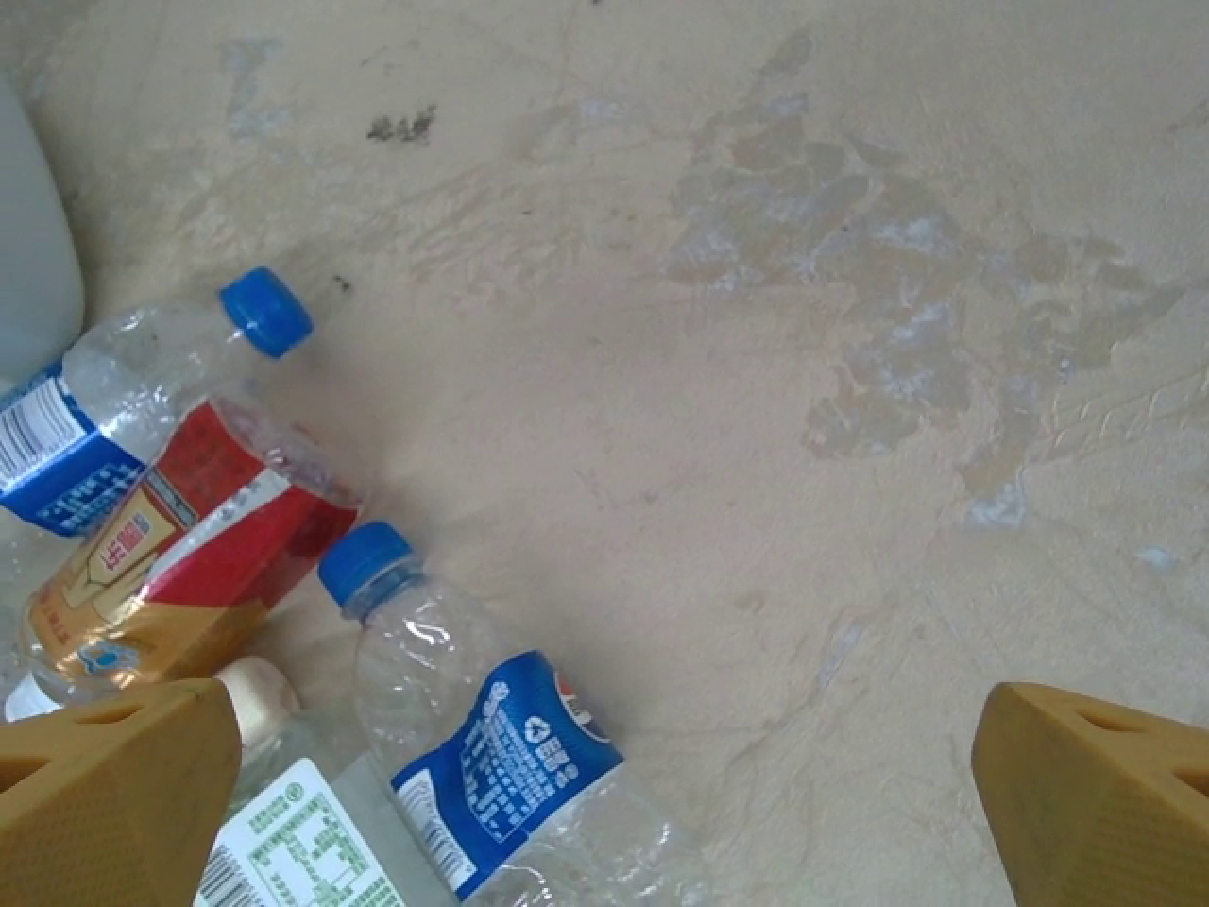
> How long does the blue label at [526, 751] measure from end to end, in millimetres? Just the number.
60
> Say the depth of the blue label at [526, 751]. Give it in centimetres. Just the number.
20.2
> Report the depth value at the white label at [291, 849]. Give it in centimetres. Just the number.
21.4
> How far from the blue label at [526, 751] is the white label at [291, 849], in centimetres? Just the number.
7.8
